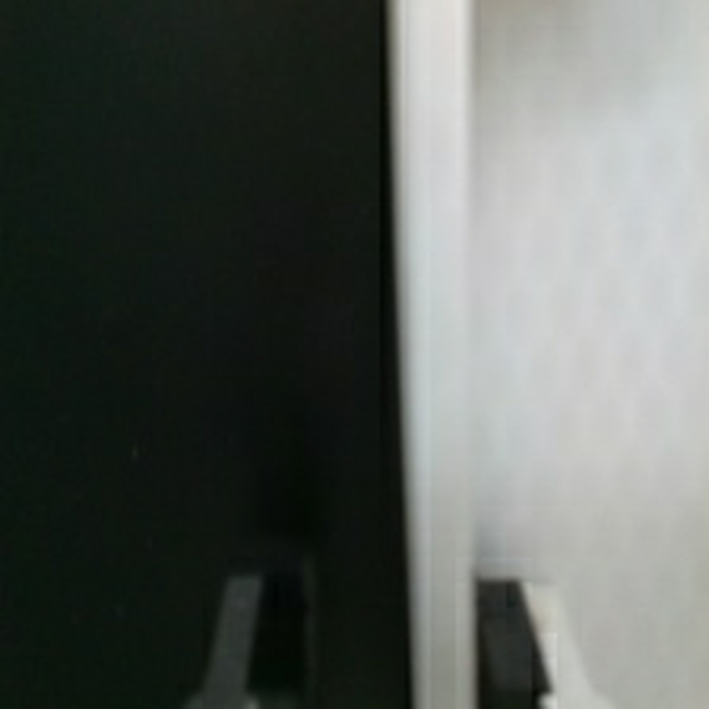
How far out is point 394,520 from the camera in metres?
0.09

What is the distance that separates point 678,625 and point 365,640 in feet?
0.19

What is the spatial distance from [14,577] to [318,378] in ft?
0.20

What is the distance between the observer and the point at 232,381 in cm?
8.5

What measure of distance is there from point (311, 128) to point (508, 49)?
0.104ft

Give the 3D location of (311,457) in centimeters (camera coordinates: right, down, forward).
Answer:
(-0.8, 1.1, 8.7)

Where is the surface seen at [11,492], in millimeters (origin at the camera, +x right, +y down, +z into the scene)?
(-63, 15, 90)

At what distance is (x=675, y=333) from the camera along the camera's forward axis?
0.277ft

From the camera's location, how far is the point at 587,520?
9.0cm

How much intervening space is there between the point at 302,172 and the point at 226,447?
30 millimetres

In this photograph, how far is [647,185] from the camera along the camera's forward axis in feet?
0.27

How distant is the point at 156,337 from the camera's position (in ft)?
0.28

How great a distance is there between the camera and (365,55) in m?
0.08

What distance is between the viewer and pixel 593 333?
8.5cm

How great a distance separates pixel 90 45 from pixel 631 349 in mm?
92

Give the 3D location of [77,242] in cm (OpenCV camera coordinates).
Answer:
(-4.6, -1.0, 8.2)

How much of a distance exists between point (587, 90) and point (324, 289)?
45mm

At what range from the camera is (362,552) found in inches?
3.52
